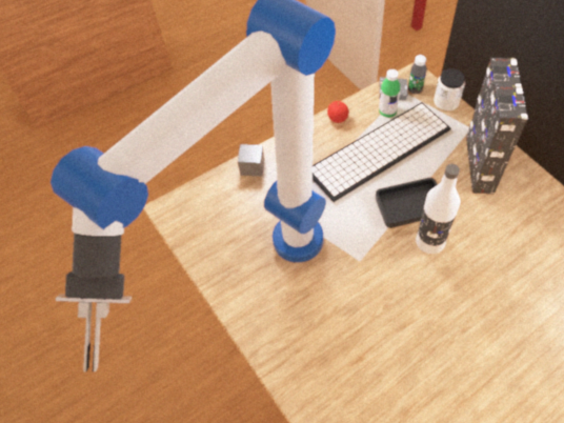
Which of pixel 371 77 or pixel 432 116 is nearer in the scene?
pixel 432 116

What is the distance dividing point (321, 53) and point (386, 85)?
2.237ft

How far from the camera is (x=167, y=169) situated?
108.18 inches

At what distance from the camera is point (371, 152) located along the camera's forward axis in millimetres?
1540

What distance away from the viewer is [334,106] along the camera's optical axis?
158.7cm

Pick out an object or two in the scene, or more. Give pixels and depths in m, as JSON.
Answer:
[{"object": "box", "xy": [495, 125], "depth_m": 1.254}, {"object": "bottle", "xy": [439, 213], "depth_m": 1.213}, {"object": "cube", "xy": [250, 160], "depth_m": 1.492}]

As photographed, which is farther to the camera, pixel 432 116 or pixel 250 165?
pixel 432 116

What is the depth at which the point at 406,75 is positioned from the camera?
1722 millimetres

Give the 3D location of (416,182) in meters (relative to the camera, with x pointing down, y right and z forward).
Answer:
(-0.079, 0.361, 1.461)

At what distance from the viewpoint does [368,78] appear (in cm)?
282.9

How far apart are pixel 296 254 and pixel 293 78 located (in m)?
0.533

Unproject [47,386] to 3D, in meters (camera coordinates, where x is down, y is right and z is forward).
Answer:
(0.660, -0.872, 2.207)

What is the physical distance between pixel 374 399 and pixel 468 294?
0.348m

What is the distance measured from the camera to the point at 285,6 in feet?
2.846

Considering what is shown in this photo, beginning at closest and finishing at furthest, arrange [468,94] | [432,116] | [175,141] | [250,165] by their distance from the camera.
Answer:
[175,141] < [250,165] < [432,116] < [468,94]

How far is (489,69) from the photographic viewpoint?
1.325m

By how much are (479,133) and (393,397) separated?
0.711m

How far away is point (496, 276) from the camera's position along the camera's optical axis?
131.6 centimetres
